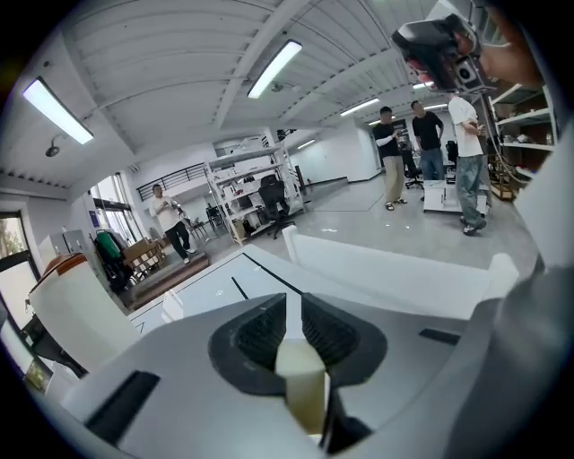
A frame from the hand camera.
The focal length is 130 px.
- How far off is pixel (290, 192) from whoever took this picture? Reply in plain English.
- The image puts pixel (290, 192) at a depth of 3.79 m.
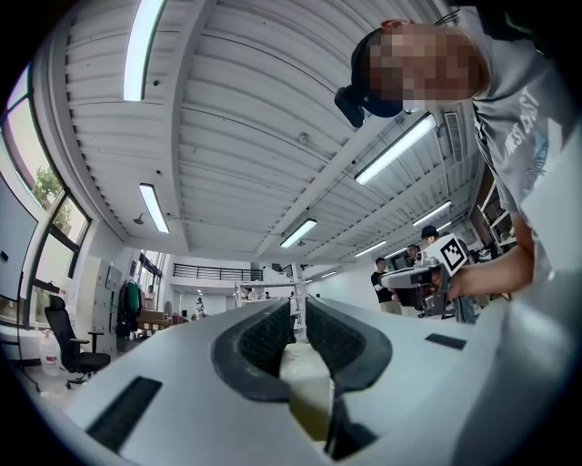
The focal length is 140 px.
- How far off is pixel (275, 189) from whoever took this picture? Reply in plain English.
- The image puts pixel (275, 189) at a depth of 2.10 m.
